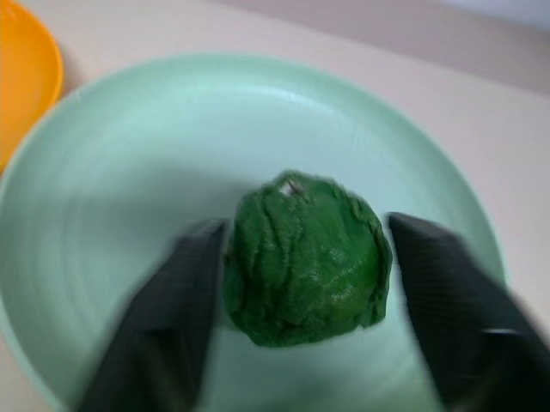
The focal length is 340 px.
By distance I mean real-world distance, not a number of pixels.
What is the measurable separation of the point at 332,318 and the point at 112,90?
0.146m

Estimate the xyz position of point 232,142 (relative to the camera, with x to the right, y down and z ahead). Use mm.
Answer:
(-20, -34, 181)

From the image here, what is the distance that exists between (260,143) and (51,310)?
12.1 centimetres

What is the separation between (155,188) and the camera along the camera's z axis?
152 mm

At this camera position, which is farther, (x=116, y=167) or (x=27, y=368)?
(x=116, y=167)

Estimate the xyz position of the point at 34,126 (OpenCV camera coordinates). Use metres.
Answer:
(-0.093, -0.031, 0.132)

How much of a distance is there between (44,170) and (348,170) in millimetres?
142

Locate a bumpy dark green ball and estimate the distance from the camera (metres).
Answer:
(304, 257), 0.089 metres

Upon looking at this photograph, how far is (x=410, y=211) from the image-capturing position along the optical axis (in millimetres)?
171

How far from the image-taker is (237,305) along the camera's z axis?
0.318 ft

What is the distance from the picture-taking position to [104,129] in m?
0.158

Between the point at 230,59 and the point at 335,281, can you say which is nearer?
the point at 335,281

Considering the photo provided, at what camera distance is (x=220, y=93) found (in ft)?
0.633

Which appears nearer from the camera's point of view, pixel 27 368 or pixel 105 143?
pixel 27 368

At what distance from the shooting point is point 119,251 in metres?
0.129

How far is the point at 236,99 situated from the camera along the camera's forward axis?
0.195 meters

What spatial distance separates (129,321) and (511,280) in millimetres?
165

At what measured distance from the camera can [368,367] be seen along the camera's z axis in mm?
115
